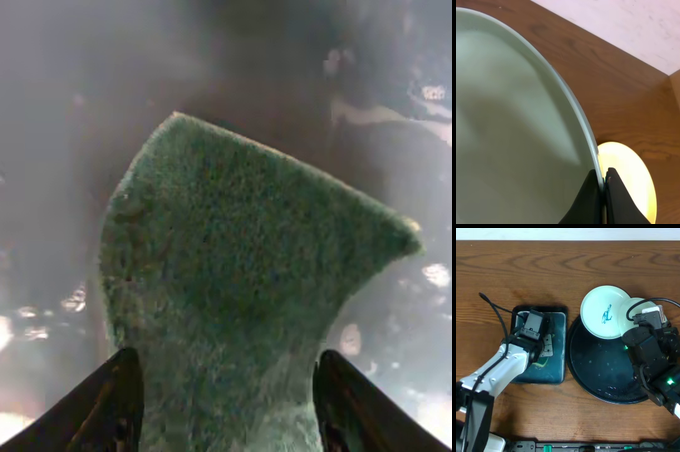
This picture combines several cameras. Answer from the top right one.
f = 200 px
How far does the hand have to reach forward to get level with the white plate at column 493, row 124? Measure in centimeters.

approximately 4.2 cm

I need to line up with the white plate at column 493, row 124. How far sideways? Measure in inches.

2.6 in to the left

